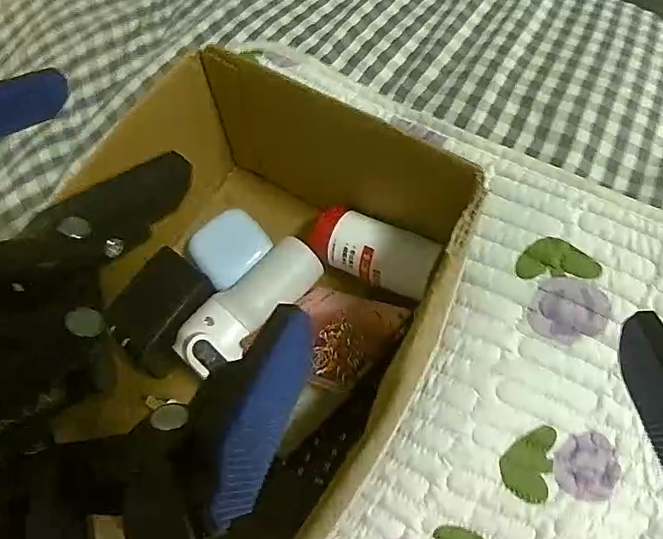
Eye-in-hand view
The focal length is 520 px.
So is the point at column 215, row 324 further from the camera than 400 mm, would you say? No.
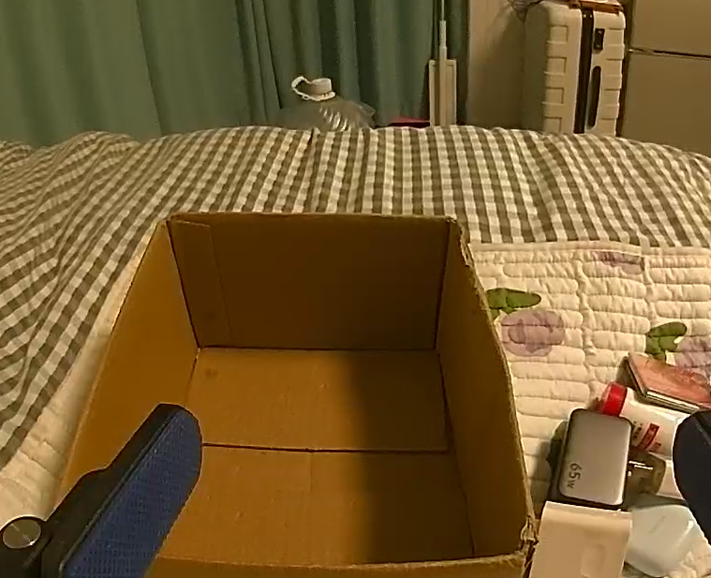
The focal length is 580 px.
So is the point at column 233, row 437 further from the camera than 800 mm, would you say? No.
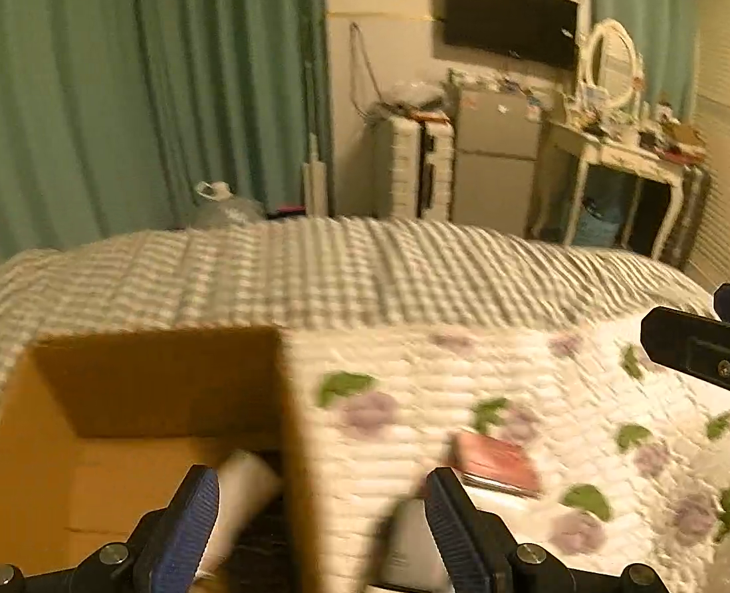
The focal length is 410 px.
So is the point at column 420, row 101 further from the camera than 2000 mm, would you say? No.
